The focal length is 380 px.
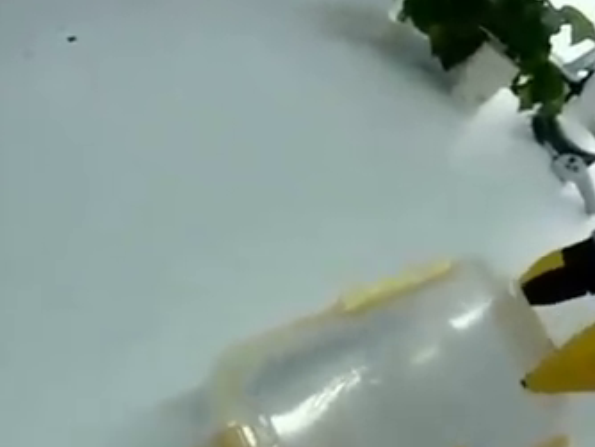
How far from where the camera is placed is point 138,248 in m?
0.203

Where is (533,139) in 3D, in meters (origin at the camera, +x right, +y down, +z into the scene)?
(0.473, -0.192, 0.657)

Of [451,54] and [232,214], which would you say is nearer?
[232,214]

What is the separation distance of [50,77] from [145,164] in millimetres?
150

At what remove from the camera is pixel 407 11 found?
23.61 inches

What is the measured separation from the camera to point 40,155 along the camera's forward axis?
21.4cm

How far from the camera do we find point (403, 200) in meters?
0.323

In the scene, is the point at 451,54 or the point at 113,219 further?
the point at 451,54

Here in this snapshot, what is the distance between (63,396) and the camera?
13.9 cm

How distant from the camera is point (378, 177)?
0.329 meters

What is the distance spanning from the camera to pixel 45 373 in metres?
0.142

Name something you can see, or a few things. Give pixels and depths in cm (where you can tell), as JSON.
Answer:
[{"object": "yellow latch", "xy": [396, 287]}, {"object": "clear plastic food container", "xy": [382, 410]}, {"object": "white table", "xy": [61, 178], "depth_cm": 21.0}, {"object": "potted plant", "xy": [480, 0], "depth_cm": 43.4}]

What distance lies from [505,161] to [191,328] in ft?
1.630

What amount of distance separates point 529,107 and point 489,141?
0.167m

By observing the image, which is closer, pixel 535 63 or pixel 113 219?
pixel 113 219

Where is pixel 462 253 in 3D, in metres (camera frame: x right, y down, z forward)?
(0.145, 0.024, 0.312)

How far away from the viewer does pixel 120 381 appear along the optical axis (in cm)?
15.5

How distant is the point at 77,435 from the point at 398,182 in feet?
1.020
